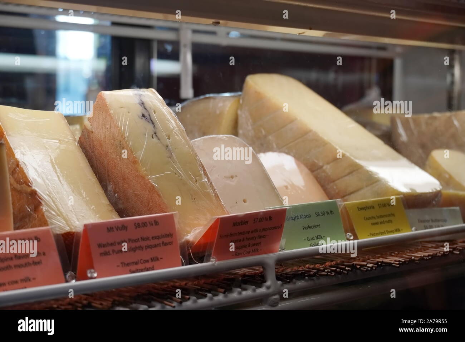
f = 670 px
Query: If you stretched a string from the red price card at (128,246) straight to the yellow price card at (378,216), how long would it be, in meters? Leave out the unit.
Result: 0.296
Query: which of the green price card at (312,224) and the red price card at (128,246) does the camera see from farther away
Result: green price card
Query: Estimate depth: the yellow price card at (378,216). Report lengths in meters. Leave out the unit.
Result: 0.716
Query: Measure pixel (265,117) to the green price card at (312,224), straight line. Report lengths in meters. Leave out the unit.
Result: 0.259
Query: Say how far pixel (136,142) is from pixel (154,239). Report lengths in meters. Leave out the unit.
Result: 0.109
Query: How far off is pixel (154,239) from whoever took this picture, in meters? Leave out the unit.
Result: 0.559
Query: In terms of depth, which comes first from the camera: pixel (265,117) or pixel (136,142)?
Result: pixel (136,142)
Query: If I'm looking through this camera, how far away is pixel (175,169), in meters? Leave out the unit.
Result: 0.629
